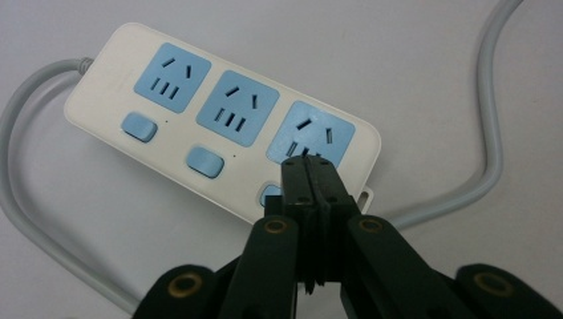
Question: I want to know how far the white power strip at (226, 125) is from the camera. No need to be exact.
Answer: It's about 15 centimetres away.

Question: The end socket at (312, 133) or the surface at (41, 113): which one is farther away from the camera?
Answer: The farther one is the surface at (41, 113).

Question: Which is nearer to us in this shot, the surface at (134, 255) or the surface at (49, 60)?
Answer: The surface at (134, 255), by the look of it.

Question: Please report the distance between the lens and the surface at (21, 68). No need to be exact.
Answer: I'd estimate 20 centimetres.

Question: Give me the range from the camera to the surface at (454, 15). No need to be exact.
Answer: It's about 19 centimetres away.

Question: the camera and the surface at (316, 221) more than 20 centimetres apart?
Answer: no

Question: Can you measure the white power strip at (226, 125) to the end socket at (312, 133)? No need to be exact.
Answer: The distance is about 4 centimetres.

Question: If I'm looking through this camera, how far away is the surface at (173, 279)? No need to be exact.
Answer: Somewhere near 6 centimetres.

